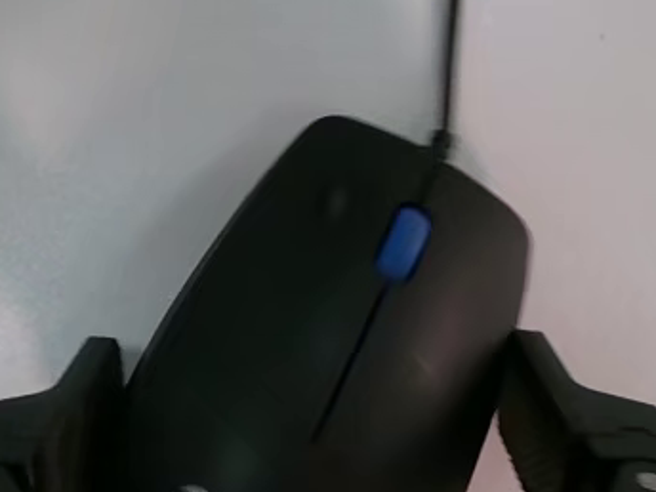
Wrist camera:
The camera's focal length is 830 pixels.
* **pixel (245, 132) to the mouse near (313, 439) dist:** 6.7 centimetres.
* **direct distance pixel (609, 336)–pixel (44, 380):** 10.9 centimetres.
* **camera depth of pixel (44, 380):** 15.2 centimetres.
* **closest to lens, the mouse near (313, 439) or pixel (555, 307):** The mouse near (313, 439).
